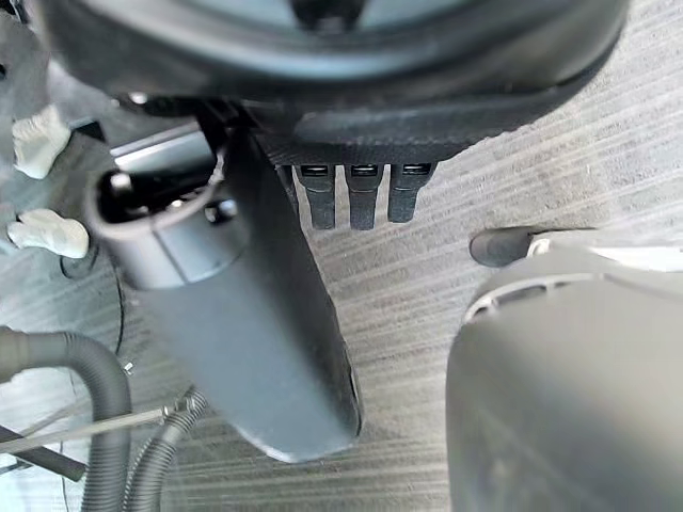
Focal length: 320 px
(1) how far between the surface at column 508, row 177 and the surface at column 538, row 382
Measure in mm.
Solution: About 503 mm.
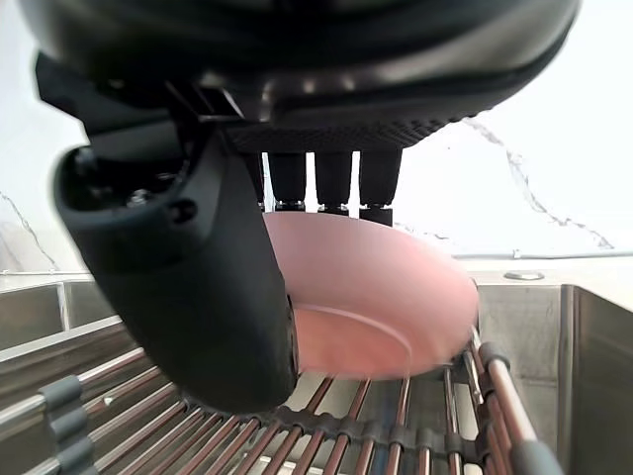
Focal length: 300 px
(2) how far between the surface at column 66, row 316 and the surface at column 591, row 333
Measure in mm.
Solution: About 721 mm.
